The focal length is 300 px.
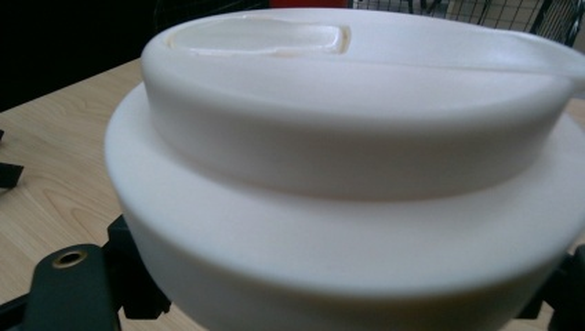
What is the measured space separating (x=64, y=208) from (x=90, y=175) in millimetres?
45

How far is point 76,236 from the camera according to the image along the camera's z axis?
0.823ft

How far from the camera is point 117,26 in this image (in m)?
0.655

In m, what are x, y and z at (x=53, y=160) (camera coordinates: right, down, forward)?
(-0.266, -0.005, 0.331)

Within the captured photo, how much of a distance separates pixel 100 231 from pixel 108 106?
23.2 cm

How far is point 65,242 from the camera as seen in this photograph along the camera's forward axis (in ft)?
0.811

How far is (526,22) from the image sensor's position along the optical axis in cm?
122.5

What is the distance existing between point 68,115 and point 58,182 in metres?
0.148

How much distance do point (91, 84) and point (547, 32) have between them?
62.57 inches

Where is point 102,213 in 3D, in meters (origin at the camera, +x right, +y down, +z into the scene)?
(-0.172, 0.044, 0.271)

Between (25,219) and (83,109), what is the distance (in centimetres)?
20.1

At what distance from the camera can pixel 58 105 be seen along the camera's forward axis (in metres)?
0.426

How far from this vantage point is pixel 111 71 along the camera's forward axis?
516 millimetres

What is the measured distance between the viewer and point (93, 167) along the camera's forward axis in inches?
12.59

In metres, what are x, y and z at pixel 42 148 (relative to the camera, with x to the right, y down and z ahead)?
(-0.293, -0.020, 0.349)

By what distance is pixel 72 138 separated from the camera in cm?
36.2

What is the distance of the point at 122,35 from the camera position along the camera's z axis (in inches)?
26.23
